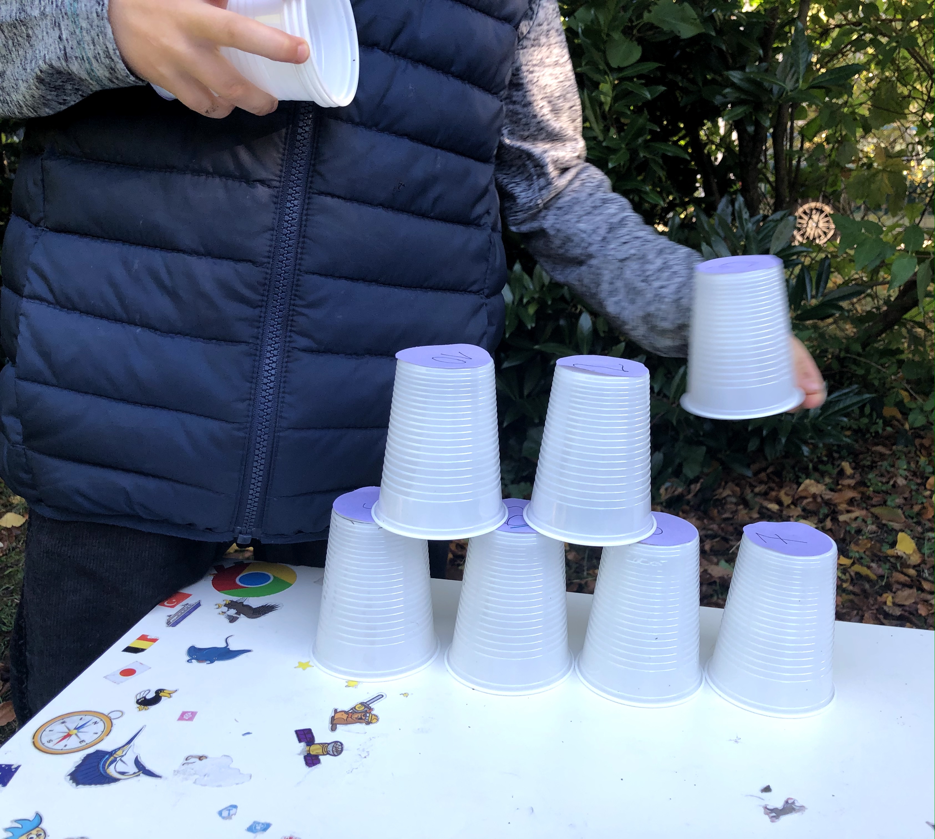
closer one (the dark trousers, the sticker on table at (110, 766)) = sticker on table
closer one (the compass sticker at (74, 731), pixel (408, 319)) = compass sticker at (74, 731)
the vest zipper distance from lens (millimetres) = 679
distance camera to the cup held in hand at (740, 341) (millimetres) = 637
camera-to-pixel (400, 176) distance (millimetres) = 691
lens-to-upside-down plastic cup at (779, 621) distance (millimetres) = 626
distance camera to pixel (552, 590) (millimetres) = 648
